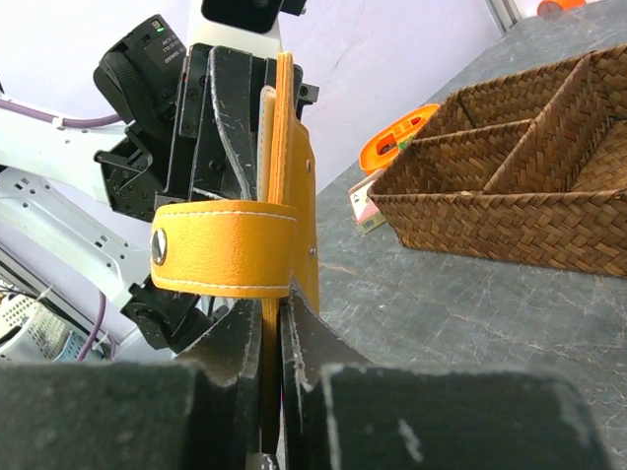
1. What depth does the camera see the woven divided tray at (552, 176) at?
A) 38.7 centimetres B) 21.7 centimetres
A
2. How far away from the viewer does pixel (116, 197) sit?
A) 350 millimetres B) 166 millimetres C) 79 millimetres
A
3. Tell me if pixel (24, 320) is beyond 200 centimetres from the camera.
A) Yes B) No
B
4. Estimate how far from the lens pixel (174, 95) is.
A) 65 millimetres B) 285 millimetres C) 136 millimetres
B
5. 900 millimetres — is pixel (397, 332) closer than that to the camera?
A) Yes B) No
A
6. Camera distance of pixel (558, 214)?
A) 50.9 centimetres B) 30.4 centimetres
B
